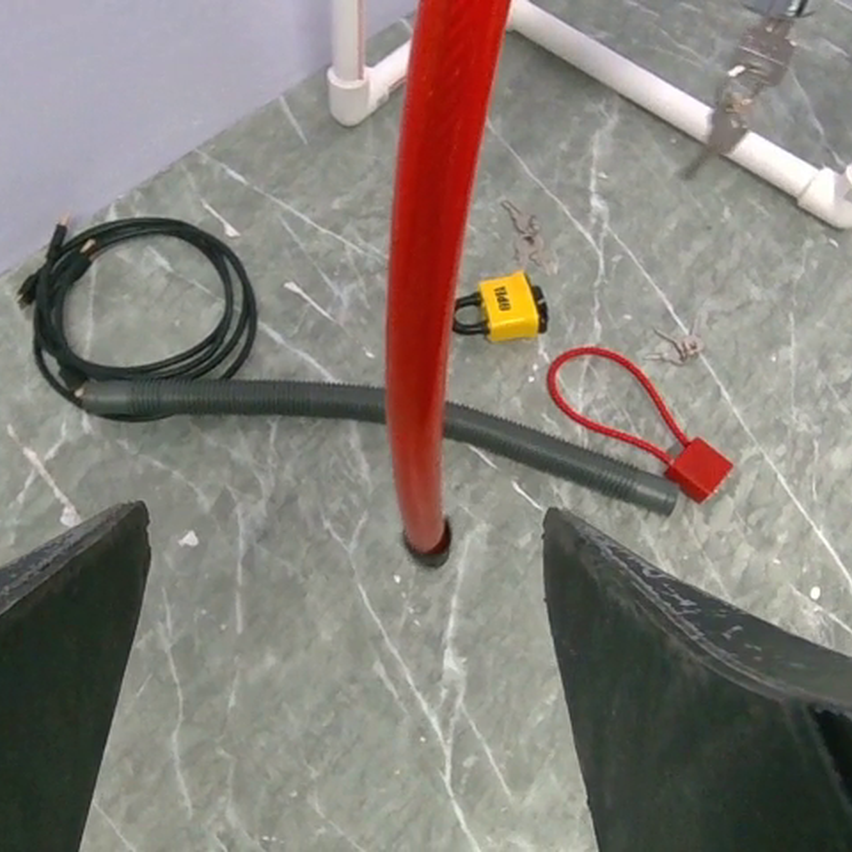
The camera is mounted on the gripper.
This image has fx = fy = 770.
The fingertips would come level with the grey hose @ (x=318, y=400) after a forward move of 262 millimetres.
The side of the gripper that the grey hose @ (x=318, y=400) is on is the left.
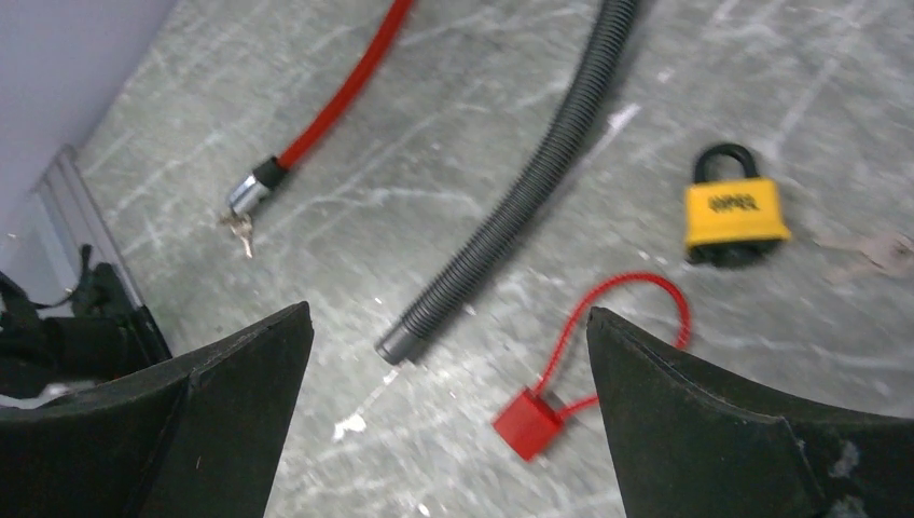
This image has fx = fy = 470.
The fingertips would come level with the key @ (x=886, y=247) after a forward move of 78 millimetres.
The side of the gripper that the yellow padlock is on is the right.
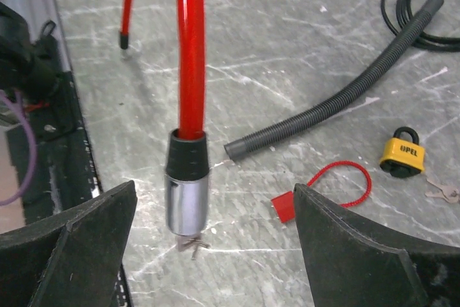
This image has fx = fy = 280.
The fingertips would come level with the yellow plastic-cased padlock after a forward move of 142 millimetres.
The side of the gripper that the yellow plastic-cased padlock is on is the right.
